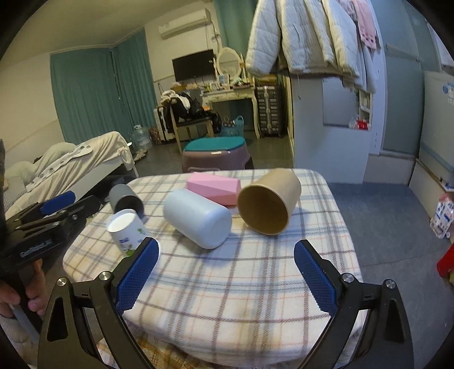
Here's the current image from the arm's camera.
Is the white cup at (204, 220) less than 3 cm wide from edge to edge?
No
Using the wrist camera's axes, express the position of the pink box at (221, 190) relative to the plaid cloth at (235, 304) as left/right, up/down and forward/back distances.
Left 2.1 cm, up 13.9 cm, forward 14.0 cm
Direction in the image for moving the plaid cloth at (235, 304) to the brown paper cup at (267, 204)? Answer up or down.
Up
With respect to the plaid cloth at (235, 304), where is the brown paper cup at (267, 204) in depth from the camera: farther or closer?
Farther
